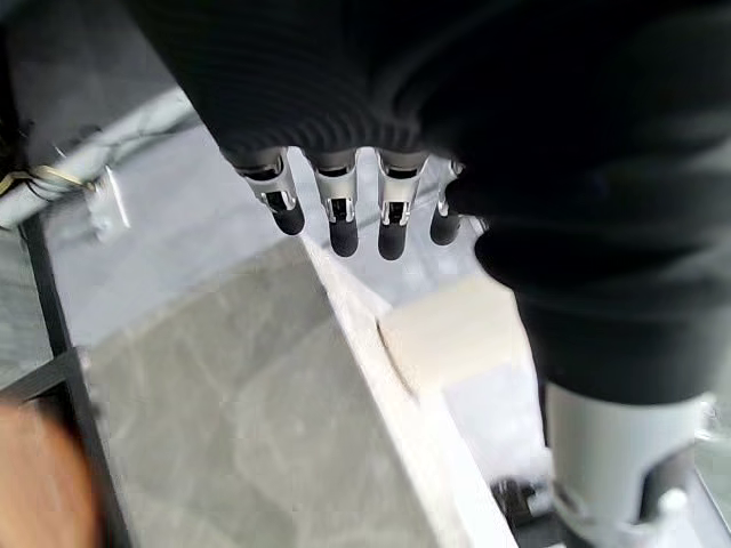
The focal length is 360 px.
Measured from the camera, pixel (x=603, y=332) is 6.1 centimeters away.
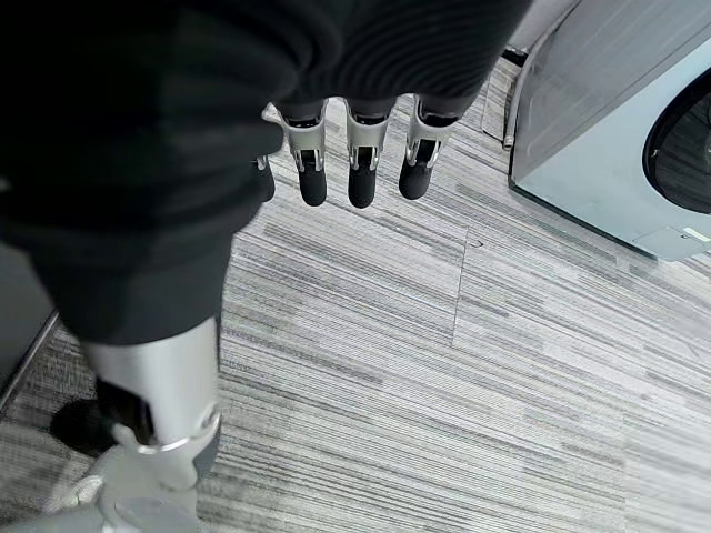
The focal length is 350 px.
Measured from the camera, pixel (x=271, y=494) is 50.8 centimeters away.
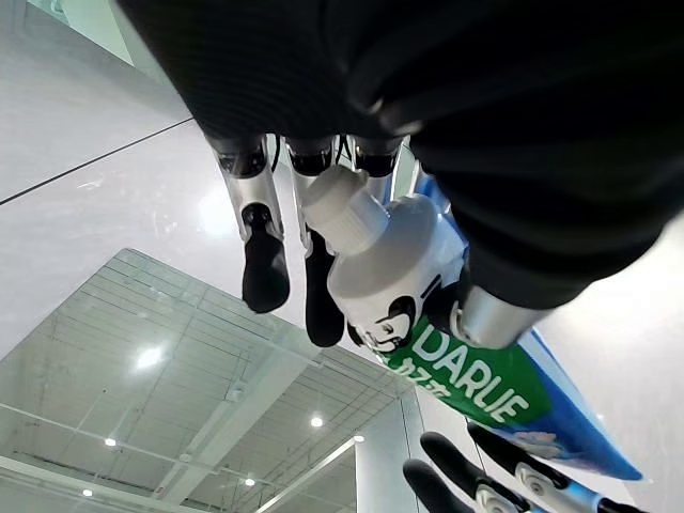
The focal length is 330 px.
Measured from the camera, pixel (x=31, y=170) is 58.4 centimeters away.
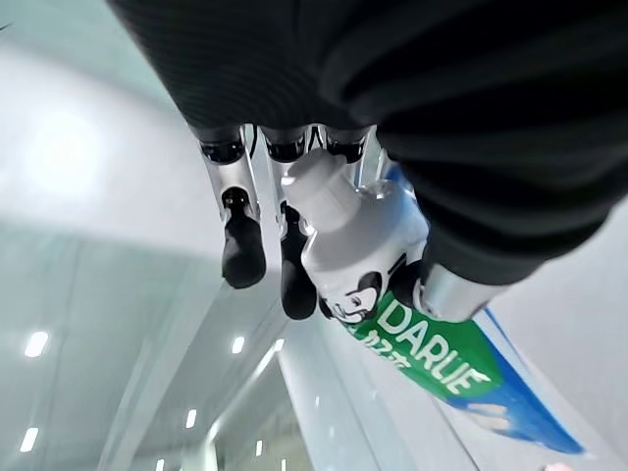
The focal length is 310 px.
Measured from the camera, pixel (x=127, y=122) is 109.1 centimeters away.
